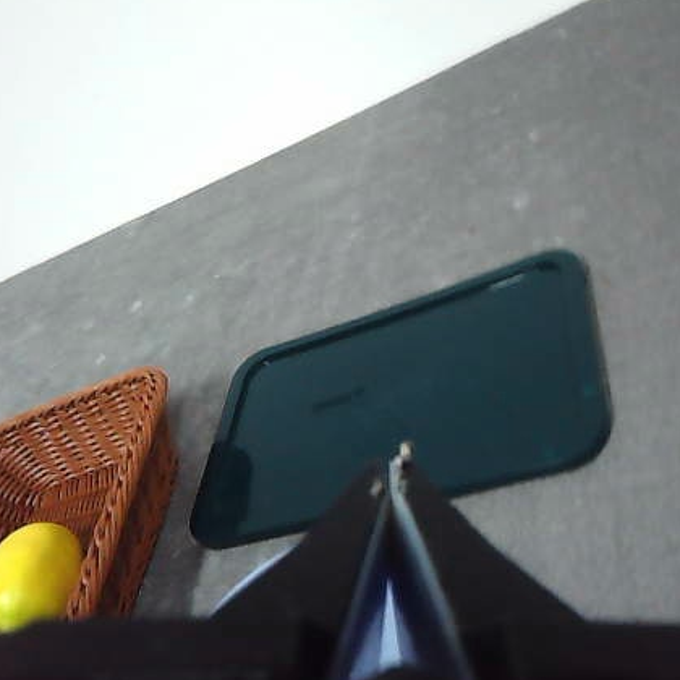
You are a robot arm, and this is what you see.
Projected onto the approach axis, the distance from the fingertips to the lemon near (29, 575) comes to 9.4 inches.
From the hand camera's perspective, the lemon near (29, 575) is offset from the gripper centerline by 8.1 inches down.
The lateral shift required before the jaws line up with the lemon near (29, 575) is 8.1 inches to the left.
